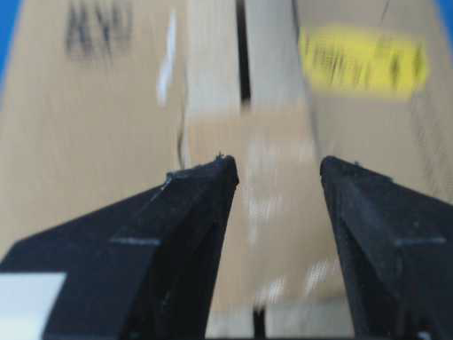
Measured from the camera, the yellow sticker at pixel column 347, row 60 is 26.1 cm away.
